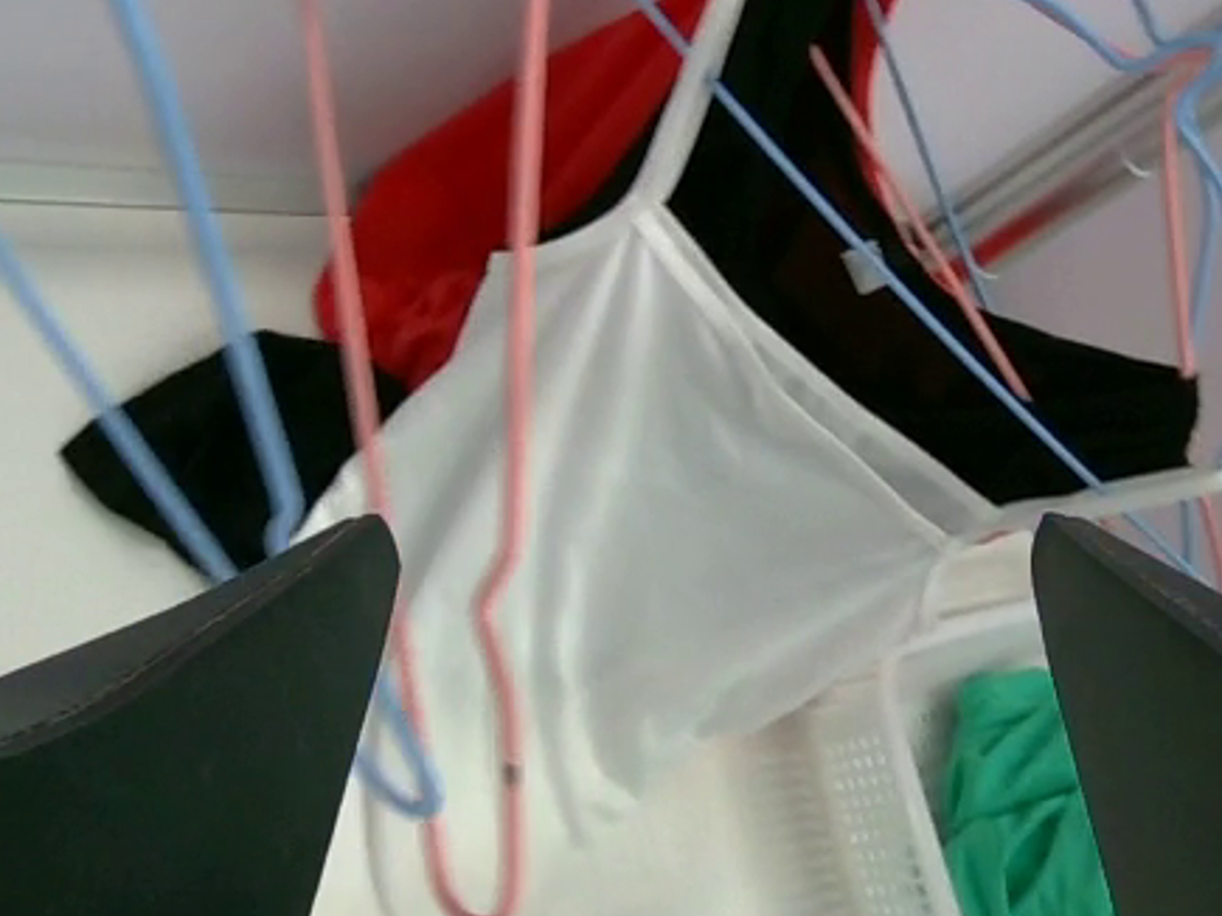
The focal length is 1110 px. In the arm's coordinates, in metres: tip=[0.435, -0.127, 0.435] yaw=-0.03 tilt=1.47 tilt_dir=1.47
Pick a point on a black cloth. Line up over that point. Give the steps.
Black cloth: pixel (189, 417)
Spot straight below the gripper: (94, 901)
Offset right in the picture ≈ -0.021 m (as if seen from straight overhead; perspective puts the point's pixel right of the landing spot)
Offset up in the picture ≈ 0.203 m
Picture right, in the arm's axes = (cos(yaw), sin(yaw)) = (cos(-0.03), sin(-0.03)) = (1.000, -0.030)
Picture up, in the arm's axes = (-sin(yaw), cos(yaw)) = (0.030, 1.000)
Move = offset right × picture right + offset up × picture up = -0.021 × (1.000, -0.030) + 0.203 × (0.030, 1.000) = (-0.015, 0.204) m
New position = tip + move = (0.435, -0.127) + (-0.015, 0.204) = (0.420, 0.077) m
Length of the move = √((-0.015)² + 0.204²) = 0.205 m
Lined up to begin with (within 0.02 m)? 0.205 ≥ 0.02, so no
